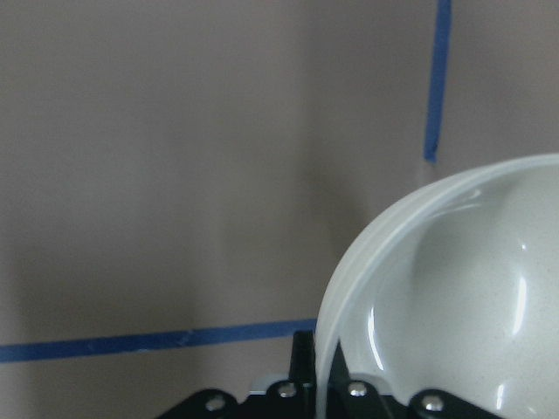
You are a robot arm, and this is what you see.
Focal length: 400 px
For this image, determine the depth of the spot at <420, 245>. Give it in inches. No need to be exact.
~7 in.
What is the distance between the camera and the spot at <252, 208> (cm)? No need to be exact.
~22 cm.
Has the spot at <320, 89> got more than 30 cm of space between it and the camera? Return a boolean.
False
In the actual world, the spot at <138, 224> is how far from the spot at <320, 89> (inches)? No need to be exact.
~5 in.
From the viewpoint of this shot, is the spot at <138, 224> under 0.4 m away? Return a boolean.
True
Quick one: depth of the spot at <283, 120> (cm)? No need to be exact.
~22 cm.
